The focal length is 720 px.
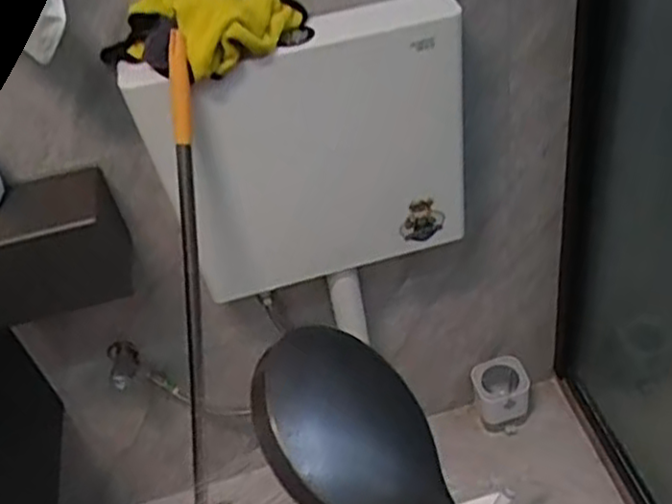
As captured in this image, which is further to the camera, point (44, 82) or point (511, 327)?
point (511, 327)

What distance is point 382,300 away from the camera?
1.276 metres

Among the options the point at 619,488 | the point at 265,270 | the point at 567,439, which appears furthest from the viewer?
the point at 567,439

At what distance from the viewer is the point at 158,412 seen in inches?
52.43

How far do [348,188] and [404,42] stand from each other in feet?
0.730

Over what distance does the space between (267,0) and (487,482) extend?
0.998 m

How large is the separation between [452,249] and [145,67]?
0.550 metres

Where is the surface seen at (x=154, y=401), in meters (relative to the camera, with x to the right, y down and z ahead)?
(-0.324, 0.269, 1.317)

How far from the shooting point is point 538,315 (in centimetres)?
140.1

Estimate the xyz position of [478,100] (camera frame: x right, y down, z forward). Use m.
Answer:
(0.198, -0.210, 0.999)

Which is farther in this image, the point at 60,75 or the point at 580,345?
the point at 580,345

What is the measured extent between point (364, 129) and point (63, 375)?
2.163 ft

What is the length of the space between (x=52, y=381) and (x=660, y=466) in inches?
42.99

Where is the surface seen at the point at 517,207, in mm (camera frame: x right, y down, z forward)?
(305, -74, 1193)

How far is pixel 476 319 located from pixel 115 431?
0.693m

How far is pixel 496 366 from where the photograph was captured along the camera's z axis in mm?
1438

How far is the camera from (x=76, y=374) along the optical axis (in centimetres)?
122.9

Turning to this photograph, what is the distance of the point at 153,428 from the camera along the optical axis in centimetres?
134.9

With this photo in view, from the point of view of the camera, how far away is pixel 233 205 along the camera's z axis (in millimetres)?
1025

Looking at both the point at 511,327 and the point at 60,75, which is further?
the point at 511,327

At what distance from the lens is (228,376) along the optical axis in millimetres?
1241

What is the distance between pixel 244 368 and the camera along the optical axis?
1.230 metres

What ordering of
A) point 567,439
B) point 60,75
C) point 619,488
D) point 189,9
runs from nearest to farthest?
point 189,9 → point 60,75 → point 619,488 → point 567,439
